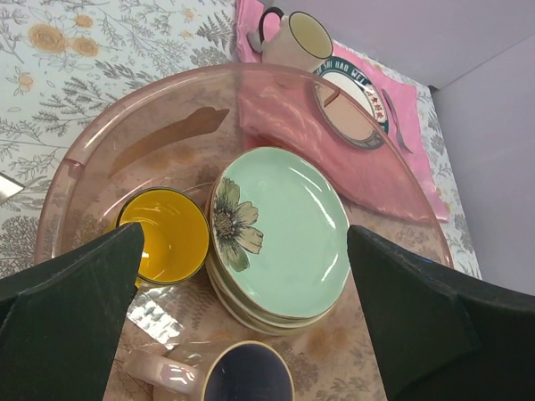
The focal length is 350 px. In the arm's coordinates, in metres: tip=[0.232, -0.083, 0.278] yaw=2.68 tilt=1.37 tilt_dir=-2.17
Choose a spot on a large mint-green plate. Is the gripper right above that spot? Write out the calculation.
Large mint-green plate: at (278, 218)
Spot straight below the gripper: (103, 302)
Offset right in the picture ≈ 0.163 m
Offset up in the picture ≈ 0.100 m
Picture right, in the arm's axes = (cos(yaw), sin(yaw)) = (cos(2.68), sin(2.68)) = (-0.895, 0.445)
Picture up, in the arm's axes = (-sin(yaw), cos(yaw)) = (-0.445, -0.895)
Move = offset right × picture right + offset up × picture up = 0.163 × (-0.895, 0.445) + 0.100 × (-0.445, -0.895) = (-0.190, -0.017) m
Goal = tip + move = (0.232, -0.083) + (-0.190, -0.017) = (0.042, -0.100) m
Distance to move = √((-0.190)² + (-0.017)²) = 0.191 m
Lined up (within 0.02 m)? 0.191 ≥ 0.02, so no
